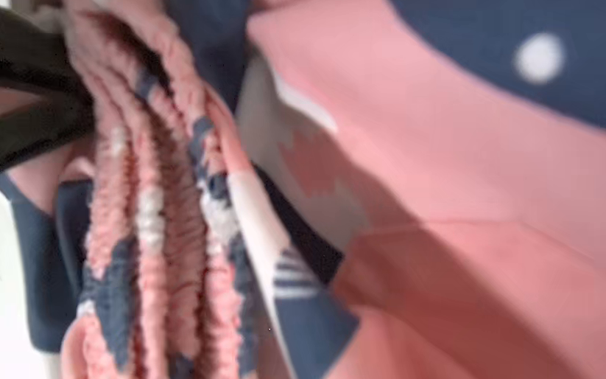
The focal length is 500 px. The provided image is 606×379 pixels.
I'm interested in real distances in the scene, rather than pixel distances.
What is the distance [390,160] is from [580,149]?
0.026 metres

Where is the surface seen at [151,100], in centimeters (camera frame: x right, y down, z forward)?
(-2.8, -1.5, 9.3)

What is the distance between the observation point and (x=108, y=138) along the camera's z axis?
9.6 centimetres

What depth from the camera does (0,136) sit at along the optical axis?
107 mm

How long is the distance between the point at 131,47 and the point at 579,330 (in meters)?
0.087

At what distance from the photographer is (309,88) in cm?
9.4

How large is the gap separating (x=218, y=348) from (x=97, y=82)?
56 mm

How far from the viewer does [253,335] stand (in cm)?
8.3

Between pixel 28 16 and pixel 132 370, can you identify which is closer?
pixel 132 370

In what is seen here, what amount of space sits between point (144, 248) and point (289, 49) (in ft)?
0.137

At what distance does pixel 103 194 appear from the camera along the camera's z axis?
9.3cm

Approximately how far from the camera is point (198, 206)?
0.290 ft

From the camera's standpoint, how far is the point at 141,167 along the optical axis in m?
0.090

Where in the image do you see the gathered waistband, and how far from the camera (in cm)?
(162, 243), 8.6 cm

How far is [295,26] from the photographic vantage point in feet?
0.308

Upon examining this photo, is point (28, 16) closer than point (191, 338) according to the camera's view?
No

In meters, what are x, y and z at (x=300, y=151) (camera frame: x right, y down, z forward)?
(-0.001, -0.006, 0.099)

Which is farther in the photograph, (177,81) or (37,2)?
(37,2)
